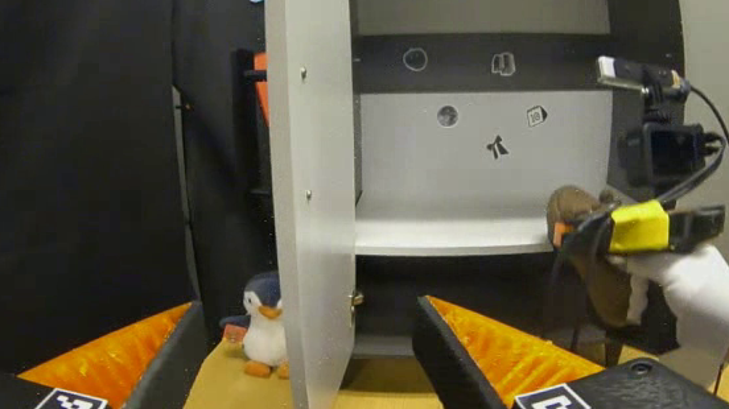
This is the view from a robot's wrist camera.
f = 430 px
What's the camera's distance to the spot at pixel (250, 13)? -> That's 91.7 cm.
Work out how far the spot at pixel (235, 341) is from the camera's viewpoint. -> That's 74.7 cm.
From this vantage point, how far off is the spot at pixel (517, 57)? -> 67.6 cm, roughly.
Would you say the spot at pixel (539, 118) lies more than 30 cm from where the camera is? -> Yep
